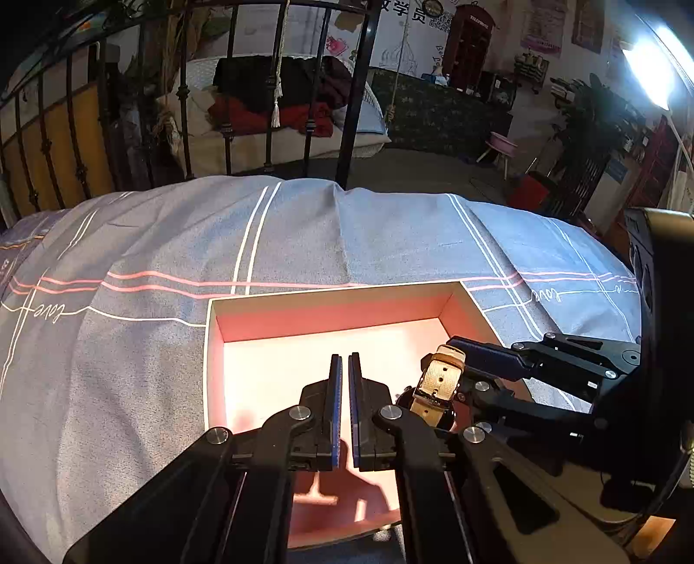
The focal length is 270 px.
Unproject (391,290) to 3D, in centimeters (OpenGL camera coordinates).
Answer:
(3.3, 0.1, -19.7)

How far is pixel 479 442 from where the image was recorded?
0.061 metres

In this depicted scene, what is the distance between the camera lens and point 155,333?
0.559ft

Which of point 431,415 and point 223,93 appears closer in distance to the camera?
point 431,415

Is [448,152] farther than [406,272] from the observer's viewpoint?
Yes

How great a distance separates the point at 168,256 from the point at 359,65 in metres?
0.677

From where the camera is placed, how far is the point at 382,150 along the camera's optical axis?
2.026 m

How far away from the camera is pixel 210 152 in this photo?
3.001 feet

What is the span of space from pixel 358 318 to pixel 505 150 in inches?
114.27

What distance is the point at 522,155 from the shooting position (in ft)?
7.275

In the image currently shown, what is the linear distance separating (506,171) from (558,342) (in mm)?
3005

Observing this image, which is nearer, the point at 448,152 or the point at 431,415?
the point at 431,415

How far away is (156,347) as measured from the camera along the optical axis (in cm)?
16.3

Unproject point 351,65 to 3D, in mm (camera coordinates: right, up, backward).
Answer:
(34, 1474, -1265)

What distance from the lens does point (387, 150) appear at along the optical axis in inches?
81.13

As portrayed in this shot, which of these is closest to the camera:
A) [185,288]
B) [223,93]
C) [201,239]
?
[185,288]

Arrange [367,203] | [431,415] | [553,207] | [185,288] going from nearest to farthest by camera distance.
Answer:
[431,415] → [185,288] → [367,203] → [553,207]

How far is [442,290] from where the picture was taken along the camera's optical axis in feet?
0.702

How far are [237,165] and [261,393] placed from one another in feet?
3.620

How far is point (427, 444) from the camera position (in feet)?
0.210

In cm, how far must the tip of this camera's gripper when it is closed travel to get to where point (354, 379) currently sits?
2.9

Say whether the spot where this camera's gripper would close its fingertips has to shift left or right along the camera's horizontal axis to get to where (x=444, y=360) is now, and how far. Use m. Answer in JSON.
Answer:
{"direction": "right", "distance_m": 0.048}

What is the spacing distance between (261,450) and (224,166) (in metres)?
1.180

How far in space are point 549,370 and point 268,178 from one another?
0.393m

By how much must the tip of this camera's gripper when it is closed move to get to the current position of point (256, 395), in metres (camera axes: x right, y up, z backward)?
(-0.061, -0.035, -0.035)

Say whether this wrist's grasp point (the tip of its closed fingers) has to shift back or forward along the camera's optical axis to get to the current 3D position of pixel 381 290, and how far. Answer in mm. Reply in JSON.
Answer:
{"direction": "forward", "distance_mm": 62}

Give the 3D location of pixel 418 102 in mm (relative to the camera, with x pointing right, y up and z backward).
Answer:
(629, 1660, -1834)
